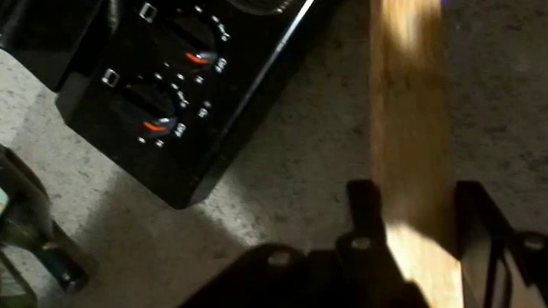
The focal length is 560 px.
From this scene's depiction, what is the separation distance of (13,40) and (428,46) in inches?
22.07

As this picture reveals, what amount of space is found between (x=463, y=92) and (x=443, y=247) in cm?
37.2

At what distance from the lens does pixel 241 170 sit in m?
0.602

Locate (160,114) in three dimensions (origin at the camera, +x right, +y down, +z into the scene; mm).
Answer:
(-99, -35, 503)

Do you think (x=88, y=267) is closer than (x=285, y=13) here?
No

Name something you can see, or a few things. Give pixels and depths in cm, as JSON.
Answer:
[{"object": "handle", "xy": [409, 71], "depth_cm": 17.7}]

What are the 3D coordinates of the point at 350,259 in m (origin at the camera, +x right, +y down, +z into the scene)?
(0.016, 0.023, 0.120)

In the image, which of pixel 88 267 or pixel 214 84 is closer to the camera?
pixel 214 84

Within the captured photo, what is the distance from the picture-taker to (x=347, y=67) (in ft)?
1.806

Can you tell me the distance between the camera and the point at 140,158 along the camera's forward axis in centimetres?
52.2

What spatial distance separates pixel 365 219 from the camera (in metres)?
0.140

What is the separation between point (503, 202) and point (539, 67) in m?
0.121

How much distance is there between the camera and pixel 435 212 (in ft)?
0.534

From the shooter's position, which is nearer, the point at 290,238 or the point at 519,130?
the point at 519,130

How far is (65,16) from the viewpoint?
0.597m

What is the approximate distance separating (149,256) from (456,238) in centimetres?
54.4

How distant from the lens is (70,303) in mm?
716

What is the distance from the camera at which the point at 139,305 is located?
0.667 metres
